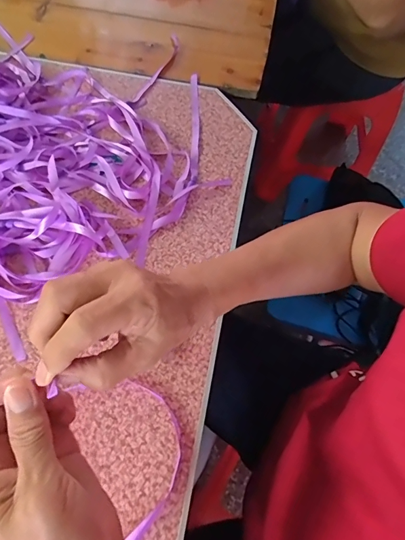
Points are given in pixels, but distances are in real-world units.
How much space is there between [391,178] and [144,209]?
46.36 inches

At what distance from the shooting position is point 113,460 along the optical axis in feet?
1.184

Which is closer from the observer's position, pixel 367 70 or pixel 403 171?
pixel 367 70

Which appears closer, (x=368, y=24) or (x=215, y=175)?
(x=215, y=175)

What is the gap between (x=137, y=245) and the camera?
0.440 meters

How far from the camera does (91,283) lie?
0.247 metres

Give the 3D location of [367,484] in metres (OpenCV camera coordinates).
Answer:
(0.106, 0.137, 0.277)

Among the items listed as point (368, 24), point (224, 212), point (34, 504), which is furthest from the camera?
point (368, 24)

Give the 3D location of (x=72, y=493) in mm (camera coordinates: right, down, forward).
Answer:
(-73, 123, 225)

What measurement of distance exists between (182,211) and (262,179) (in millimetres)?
859

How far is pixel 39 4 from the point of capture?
23.81 inches

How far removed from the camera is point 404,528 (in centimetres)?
23.8

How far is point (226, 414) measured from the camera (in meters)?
0.560

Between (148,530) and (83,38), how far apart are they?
648 mm

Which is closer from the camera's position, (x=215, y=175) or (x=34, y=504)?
(x=34, y=504)

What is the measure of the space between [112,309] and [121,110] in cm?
37.1

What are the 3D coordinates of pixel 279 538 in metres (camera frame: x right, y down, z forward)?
(0.062, 0.223, 0.359)

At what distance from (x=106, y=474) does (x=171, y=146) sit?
1.239 feet

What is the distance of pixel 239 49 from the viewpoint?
0.576 metres

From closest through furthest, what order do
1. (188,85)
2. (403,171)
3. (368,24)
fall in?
1. (188,85)
2. (368,24)
3. (403,171)

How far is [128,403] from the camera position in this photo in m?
0.379

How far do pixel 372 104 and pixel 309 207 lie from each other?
482 mm

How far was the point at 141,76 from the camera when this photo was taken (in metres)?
0.553
